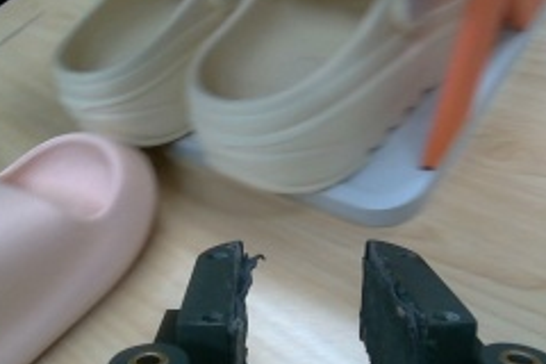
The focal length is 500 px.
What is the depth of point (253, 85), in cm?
23.9
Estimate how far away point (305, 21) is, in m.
0.255
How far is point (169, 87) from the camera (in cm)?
25.5
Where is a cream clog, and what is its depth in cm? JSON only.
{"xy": [301, 98], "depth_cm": 19.7}
